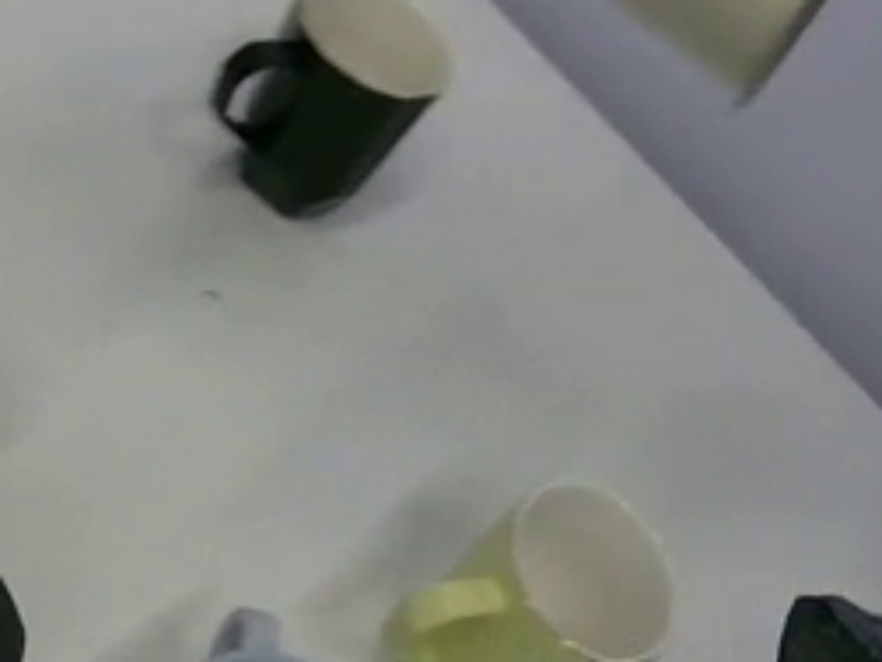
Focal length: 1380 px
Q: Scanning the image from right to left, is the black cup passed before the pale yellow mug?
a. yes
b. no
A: b. no
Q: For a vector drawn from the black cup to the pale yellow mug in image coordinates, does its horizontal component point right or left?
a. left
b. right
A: b. right
